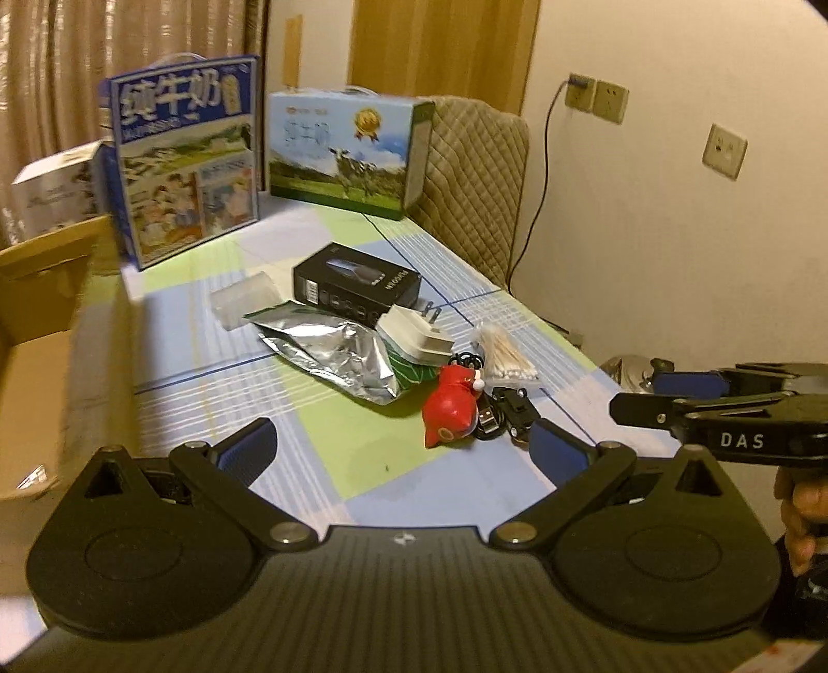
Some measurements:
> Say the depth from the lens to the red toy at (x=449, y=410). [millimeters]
291mm
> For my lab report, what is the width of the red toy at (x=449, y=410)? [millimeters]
42mm
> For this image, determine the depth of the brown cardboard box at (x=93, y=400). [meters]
0.186m
